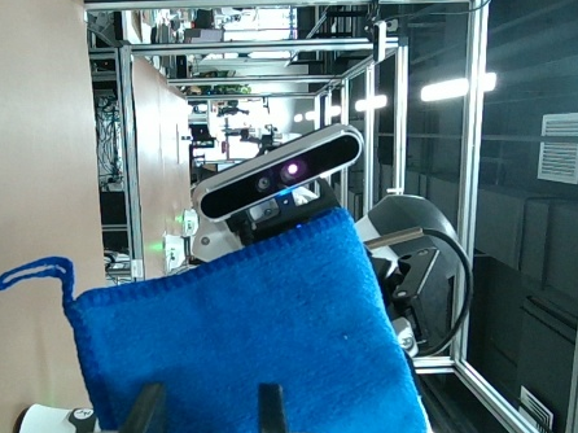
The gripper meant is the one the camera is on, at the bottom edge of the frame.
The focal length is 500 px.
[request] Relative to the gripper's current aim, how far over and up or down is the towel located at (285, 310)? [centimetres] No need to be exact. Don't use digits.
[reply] Three centimetres to the right; three centimetres up
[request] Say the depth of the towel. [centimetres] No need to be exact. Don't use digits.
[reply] Nineteen centimetres
